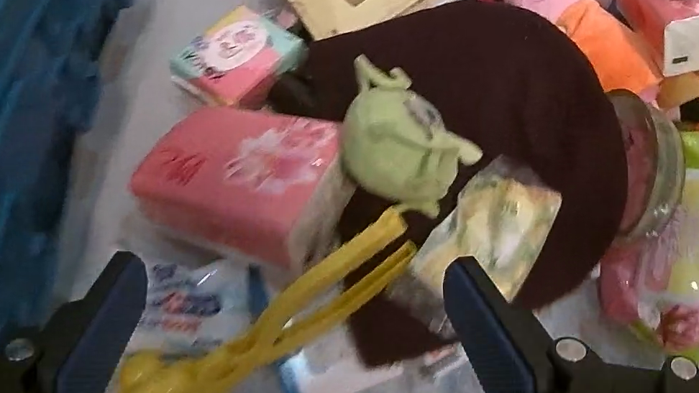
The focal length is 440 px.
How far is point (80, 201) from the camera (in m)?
0.313
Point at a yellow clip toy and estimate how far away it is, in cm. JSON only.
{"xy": [249, 345], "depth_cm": 21.1}
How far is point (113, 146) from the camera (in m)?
0.341
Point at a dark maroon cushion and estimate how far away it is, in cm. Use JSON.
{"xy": [494, 115], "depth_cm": 23.6}
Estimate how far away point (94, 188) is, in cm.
31.9
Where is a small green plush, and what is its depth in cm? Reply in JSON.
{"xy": [400, 151], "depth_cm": 20.7}
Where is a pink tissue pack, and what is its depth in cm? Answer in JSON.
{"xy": [235, 187], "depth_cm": 23.1}
